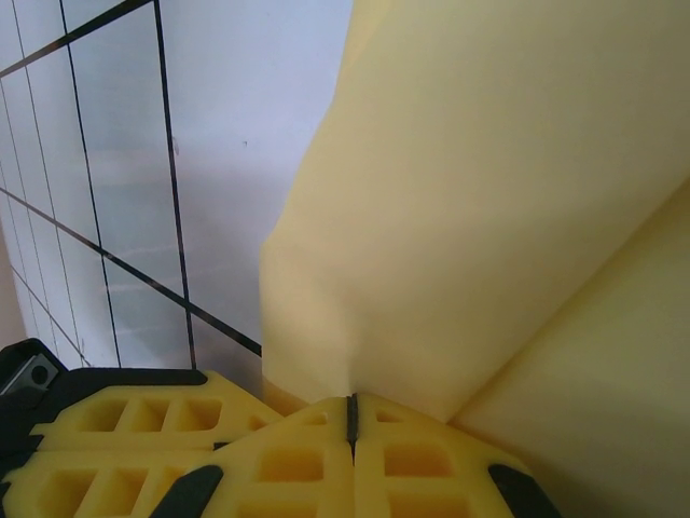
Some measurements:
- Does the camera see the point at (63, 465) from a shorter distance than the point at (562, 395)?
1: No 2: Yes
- 1
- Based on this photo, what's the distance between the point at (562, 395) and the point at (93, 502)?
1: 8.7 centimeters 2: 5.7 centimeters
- 1
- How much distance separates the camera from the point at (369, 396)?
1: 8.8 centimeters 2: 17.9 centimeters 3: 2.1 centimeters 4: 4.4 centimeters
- 1
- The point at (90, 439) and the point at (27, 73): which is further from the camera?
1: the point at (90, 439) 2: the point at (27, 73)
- 2
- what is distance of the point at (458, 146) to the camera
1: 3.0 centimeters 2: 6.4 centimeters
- 2
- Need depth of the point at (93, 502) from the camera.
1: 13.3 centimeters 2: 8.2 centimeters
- 2
